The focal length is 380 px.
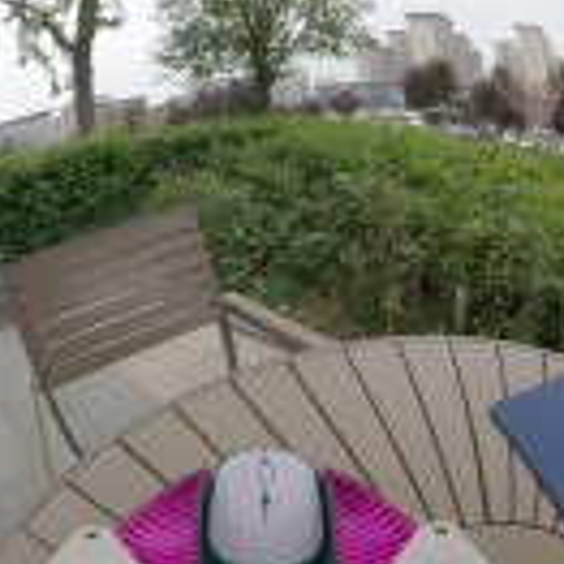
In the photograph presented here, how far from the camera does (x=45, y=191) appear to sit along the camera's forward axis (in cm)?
241.4

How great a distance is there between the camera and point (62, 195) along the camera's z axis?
2545 mm

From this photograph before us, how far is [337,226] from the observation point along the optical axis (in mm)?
1940

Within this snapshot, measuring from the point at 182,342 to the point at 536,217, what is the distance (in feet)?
5.862

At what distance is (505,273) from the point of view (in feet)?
4.340

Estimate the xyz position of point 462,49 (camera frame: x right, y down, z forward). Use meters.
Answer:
(2.579, -3.430, 4.110)

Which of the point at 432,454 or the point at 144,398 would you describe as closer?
the point at 432,454

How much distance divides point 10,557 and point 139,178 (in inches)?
127.84

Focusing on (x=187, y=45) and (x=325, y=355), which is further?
(x=187, y=45)

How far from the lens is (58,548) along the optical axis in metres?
0.204

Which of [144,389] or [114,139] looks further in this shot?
[114,139]

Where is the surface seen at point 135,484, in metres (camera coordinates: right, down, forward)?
(-0.129, 0.174, 0.277)

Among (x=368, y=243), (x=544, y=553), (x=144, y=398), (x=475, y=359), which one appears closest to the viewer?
(x=544, y=553)

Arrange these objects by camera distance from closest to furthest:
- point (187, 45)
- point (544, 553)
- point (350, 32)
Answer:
point (544, 553) < point (187, 45) < point (350, 32)

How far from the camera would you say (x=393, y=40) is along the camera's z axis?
191.50 inches

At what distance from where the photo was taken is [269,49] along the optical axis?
5104 mm

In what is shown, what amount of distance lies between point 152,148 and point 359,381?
10.625 feet

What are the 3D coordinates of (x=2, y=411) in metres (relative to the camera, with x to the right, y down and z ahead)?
(-1.342, 0.572, 1.350)

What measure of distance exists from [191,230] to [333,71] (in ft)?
19.281

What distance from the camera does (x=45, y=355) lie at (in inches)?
25.69

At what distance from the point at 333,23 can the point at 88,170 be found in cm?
470.8

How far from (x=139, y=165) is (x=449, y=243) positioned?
2587mm

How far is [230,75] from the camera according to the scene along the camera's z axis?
17.133 ft
